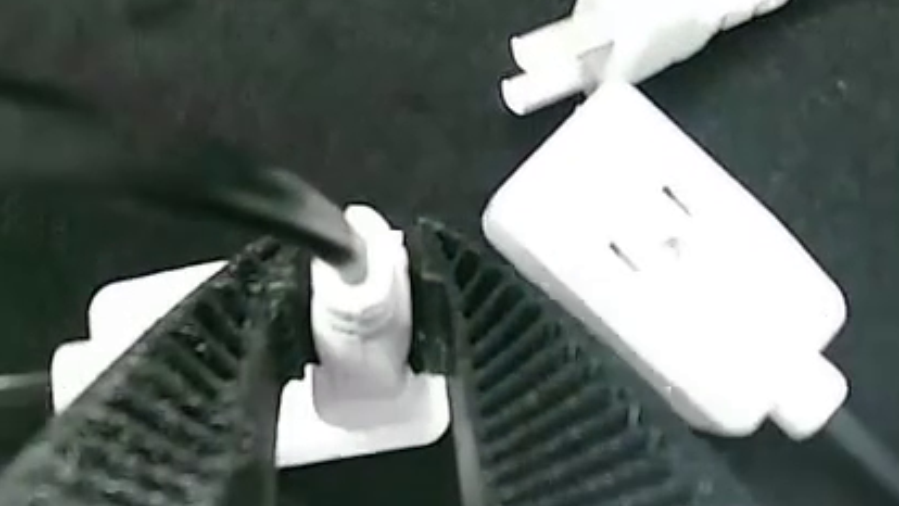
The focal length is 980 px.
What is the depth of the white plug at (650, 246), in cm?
13.9
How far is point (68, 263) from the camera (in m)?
0.161
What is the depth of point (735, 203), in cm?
14.5
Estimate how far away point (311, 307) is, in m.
0.119
